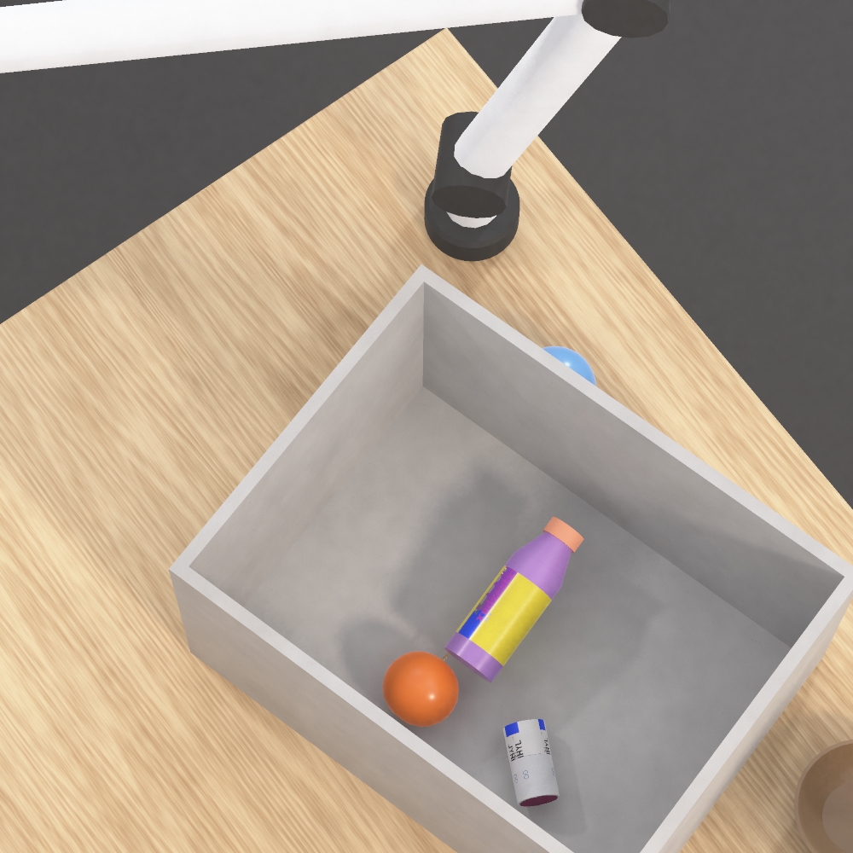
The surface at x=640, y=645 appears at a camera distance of 2.28 metres.
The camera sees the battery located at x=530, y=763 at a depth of 2.21 metres.
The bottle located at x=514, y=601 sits 2.21 metres from the camera.
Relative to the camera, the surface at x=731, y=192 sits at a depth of 3.44 metres.
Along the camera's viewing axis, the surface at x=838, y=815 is 2.23 metres out.
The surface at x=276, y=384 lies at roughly 2.36 metres from the camera.
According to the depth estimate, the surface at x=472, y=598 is 2.29 metres from the camera.
